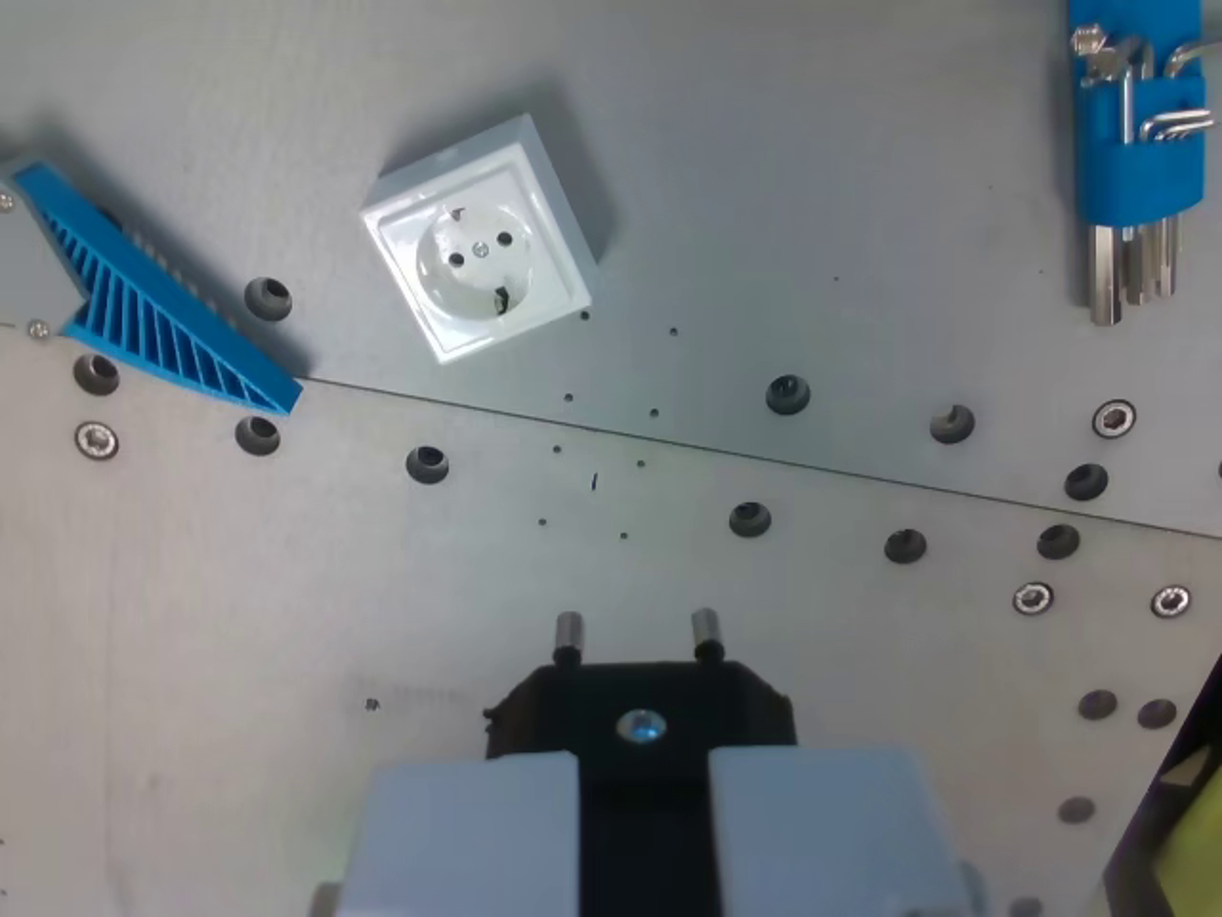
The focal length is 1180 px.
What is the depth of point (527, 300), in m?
0.404
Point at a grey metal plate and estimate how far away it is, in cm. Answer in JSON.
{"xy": [210, 606], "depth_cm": 52.6}
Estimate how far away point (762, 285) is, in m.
0.454
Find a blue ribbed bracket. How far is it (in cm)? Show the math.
Position in the image: (138, 319)
Opposite edges: (101, 352), (168, 275)
Apparent span = sqrt((168 - 101)**2 + (352 - 275)**2) = 102 px
Real span ~ 3.6 cm
Depth = focal length * real span / apparent span = 1180 * 3.6 / 102 = 41.6 cm
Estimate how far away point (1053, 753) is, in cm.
57.0
